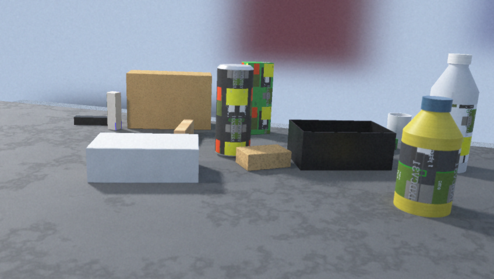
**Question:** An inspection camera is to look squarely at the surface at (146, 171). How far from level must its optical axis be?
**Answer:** Around 0°

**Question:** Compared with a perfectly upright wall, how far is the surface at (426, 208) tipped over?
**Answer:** Around 0°

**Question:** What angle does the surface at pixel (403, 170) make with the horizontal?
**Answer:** Around 90°

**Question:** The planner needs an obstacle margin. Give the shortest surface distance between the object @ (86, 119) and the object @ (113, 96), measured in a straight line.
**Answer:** Around 1.9 centimetres

